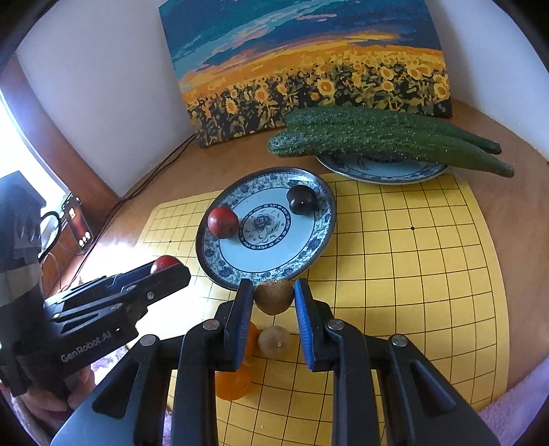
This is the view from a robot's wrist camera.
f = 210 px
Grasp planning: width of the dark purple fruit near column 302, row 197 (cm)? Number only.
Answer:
2.6
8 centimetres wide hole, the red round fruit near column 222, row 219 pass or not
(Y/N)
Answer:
Y
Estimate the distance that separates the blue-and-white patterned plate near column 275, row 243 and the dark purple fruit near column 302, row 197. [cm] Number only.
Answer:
4.9
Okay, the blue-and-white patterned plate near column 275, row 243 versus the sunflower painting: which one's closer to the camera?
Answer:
blue-and-white patterned plate
